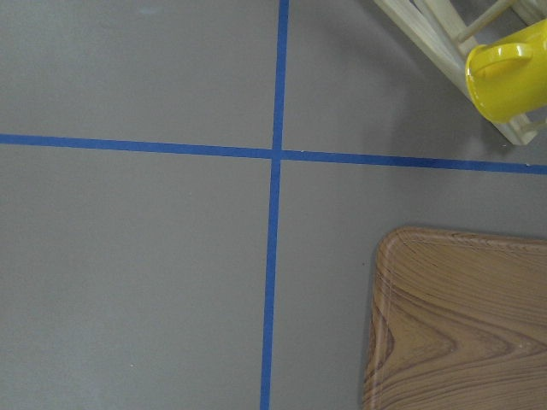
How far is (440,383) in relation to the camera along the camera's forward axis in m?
0.407

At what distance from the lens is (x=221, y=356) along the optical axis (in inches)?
16.58

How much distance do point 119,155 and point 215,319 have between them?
0.201 metres

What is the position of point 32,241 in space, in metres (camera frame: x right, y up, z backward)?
(-0.254, -0.037, -0.418)

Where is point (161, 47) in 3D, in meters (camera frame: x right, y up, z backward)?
(-0.116, 0.166, -0.414)

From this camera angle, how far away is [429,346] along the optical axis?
406 millimetres

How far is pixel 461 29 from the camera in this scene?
36.5 cm

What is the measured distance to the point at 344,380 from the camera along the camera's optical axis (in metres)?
0.422

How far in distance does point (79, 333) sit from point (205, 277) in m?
0.147

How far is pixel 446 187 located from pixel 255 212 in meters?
0.203

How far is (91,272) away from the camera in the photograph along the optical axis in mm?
419

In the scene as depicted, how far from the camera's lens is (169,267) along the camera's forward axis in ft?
1.375

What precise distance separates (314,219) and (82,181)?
0.813 ft

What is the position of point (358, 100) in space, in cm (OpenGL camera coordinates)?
(8.9, 11.2, -41.7)

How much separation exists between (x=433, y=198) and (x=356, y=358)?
0.617ft

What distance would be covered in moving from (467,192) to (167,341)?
1.160 ft

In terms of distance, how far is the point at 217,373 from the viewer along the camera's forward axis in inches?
16.60

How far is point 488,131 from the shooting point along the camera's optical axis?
41.9 centimetres
